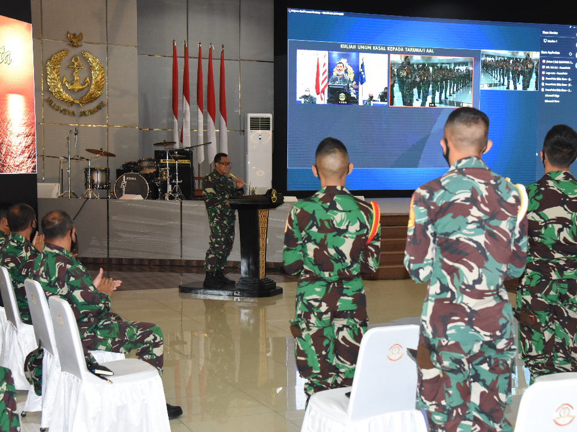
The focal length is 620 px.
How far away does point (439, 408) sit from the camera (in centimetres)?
218

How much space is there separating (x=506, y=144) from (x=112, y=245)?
26.5ft

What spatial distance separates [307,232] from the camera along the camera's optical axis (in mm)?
2858

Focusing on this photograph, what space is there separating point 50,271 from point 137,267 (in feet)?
21.4

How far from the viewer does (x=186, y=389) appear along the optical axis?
4203mm

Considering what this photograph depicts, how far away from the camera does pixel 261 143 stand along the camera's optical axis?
11.8 meters

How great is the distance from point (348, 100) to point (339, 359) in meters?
9.36

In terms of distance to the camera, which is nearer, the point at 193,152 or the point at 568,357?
the point at 568,357

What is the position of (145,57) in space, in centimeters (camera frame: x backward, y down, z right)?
(-1230, -313, -281)

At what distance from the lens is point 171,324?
596 centimetres

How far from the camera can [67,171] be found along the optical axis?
11757 mm

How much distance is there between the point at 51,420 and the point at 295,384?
175 centimetres

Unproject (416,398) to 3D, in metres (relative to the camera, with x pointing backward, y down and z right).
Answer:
(-2.40, 0.71, 0.50)

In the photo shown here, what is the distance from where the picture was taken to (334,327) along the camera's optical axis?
115 inches

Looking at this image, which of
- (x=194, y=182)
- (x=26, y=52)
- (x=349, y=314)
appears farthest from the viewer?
(x=194, y=182)

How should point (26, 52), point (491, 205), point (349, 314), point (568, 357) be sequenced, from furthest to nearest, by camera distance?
1. point (26, 52)
2. point (568, 357)
3. point (349, 314)
4. point (491, 205)

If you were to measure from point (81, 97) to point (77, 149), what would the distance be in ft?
3.16

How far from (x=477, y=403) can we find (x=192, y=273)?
7.27 metres

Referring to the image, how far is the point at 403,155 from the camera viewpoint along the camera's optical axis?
1229 cm

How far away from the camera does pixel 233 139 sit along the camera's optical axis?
1283 centimetres

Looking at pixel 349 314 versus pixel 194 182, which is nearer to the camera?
pixel 349 314

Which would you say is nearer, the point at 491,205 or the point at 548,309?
the point at 491,205

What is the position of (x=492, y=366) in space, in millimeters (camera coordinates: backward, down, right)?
(-2148, 522, 709)
